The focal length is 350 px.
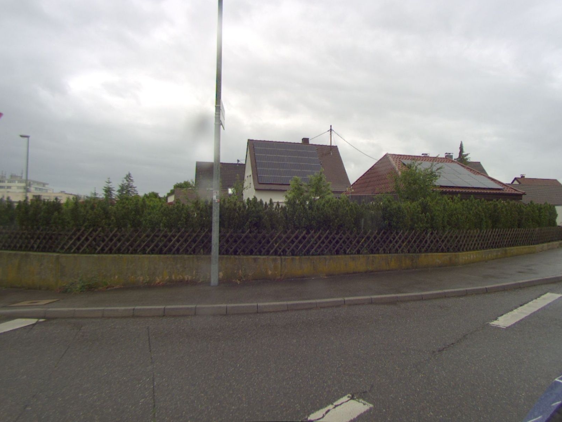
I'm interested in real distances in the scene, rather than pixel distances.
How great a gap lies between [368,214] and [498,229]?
5.17 m

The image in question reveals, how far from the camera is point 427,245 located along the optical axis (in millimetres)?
9073

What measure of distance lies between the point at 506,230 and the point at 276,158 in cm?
2371

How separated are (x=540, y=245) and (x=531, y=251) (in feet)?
2.37

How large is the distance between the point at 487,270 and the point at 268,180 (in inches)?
922

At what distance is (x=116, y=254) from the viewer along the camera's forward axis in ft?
25.8

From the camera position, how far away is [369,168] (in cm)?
2322

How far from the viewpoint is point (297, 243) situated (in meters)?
7.98

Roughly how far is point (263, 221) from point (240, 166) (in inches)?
1843

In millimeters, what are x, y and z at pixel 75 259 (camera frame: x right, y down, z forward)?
(-4570, 1025, 7847)

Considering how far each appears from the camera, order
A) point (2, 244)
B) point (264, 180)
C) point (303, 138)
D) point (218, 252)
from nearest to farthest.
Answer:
point (218, 252)
point (2, 244)
point (264, 180)
point (303, 138)

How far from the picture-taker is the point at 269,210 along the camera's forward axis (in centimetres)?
834

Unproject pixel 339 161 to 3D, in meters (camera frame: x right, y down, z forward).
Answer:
(5.86, -4.70, 34.43)

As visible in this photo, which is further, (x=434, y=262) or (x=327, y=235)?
(x=434, y=262)

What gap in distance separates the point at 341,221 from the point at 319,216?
0.56 meters

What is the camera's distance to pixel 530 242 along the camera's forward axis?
470 inches

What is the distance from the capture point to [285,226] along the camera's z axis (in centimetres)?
828

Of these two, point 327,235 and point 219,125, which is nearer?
point 219,125

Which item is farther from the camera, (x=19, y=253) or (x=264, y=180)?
(x=264, y=180)

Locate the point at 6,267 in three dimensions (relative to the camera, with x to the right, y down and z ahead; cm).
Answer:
(-650, 129, 840)

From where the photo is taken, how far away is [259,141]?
33.5m

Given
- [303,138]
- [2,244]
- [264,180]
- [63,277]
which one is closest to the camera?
[63,277]

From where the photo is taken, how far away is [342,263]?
27.0 feet
